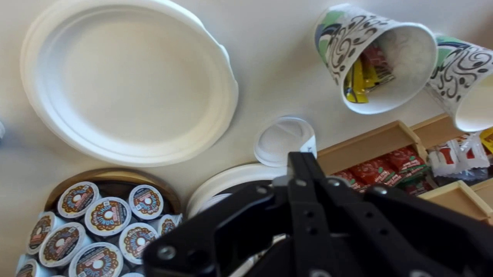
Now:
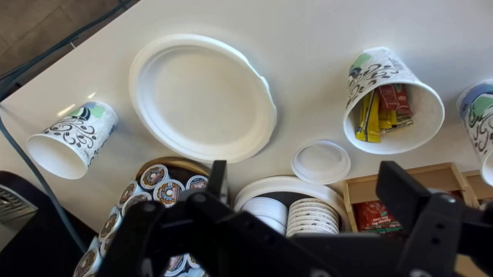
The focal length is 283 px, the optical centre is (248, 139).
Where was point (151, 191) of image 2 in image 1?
[79, 219]
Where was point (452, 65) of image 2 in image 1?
[405, 21]
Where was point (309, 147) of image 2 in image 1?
[270, 127]
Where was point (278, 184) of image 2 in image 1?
[241, 175]
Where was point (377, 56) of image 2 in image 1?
[351, 10]
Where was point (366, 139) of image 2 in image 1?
[356, 100]
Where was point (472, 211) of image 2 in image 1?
on the gripper
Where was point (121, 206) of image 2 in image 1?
[34, 251]
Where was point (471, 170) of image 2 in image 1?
[412, 125]
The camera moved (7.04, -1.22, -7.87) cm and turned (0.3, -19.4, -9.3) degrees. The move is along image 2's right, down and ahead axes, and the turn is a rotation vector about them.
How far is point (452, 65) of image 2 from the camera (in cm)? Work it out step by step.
Same point in image 1: (405, 21)
Lens distortion: small
Without the rotation = (405, 21) rotated by (-0.3, 19.4, 9.3) degrees = (592, 29)
Disparity in x = 592 − 452 = 140 px
Pixels from centre = 592 − 248 = 344 px
Depth = (focal length × move right − pixels from centre × move ahead) ÷ disparity = (283 × 7.04 − 344 × (-7.87)) ÷ 140 = (1992.32 − (-2707.28)) ÷ 140 = 4699.6 ÷ 140 = 33.6 cm
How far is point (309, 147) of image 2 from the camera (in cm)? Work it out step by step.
Same point in image 1: (270, 127)
Lens distortion: small
Without the rotation = (270, 127) rotated by (-0.3, 19.4, 9.3) degrees = (374, 140)
Disparity in x = 374 − 309 = 65 px
Pixels from centre = 374 − 248 = 126 px
Depth = (focal length × move right − pixels from centre × move ahead) ÷ disparity = (283 × 7.04 − 126 × (-7.87)) ÷ 65 = (1992.32 − (-991.62)) ÷ 65 = 2983.94 ÷ 65 = 45.9 cm
